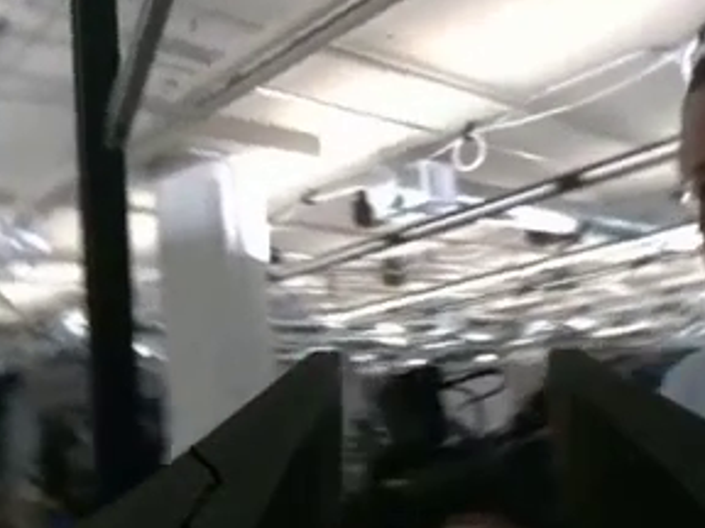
What is the distance between the camera and the spot at pixel <451, 240> in m? Leave out the unit.
Answer: 5.9
What is the distance between the camera and the spot at pixel <542, 143> in m? Leave out the unit.
Answer: 5.5
What is the distance between the camera and the spot at pixel <657, 277> in m? Leave out the unit.
Answer: 5.6
What is the distance between the camera and the spot at pixel <302, 375> in m? Leave out the unit.
Answer: 0.1
What is the distance between the camera and the spot at pixel <33, 372> in m? Leave out the unit.
Answer: 5.1
What is the distance between the camera and the spot at pixel <586, 33> in m? Leave out the unit.
Answer: 4.2
